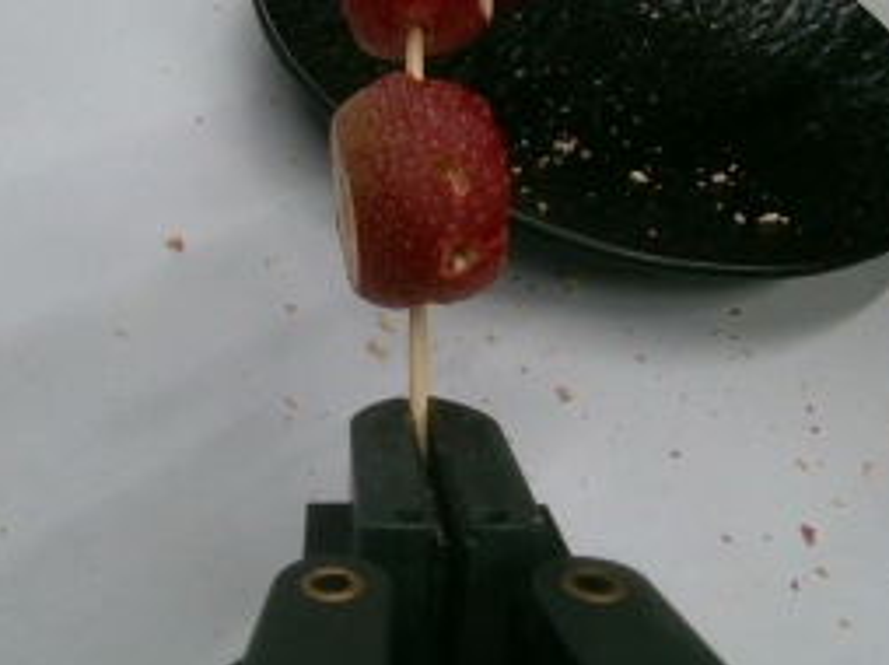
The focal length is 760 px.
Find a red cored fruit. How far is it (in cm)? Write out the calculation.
Location: (414, 131)
Edge pixels: (410, 80), (435, 302)
Size in pixels = √((435 - 410)² + (302 - 80)²) = 223 px
Real size ≈ 2.5 cm
Distance = focal length × real size / size in pixels = 760 × 2.5 / 223 = 8.5 cm
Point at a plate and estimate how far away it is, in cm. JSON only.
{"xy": [722, 127], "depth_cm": 22.6}
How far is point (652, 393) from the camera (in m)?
0.176
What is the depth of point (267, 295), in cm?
17.5
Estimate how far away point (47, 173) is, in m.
0.186
